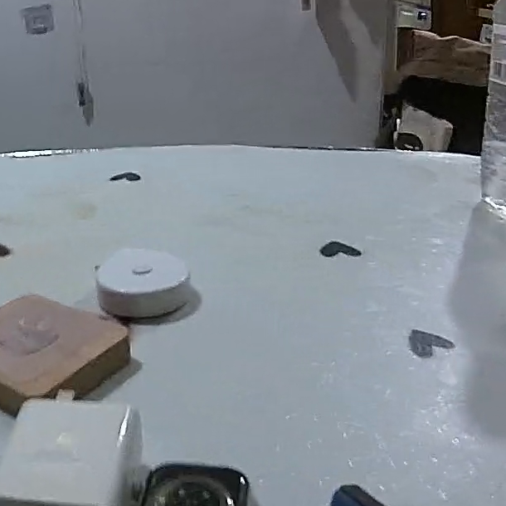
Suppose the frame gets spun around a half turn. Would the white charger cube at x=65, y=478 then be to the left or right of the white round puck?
right
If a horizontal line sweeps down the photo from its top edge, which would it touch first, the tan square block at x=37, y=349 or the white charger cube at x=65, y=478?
the tan square block
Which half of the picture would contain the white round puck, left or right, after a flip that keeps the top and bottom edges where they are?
right
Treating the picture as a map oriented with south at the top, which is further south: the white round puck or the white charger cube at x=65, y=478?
the white round puck
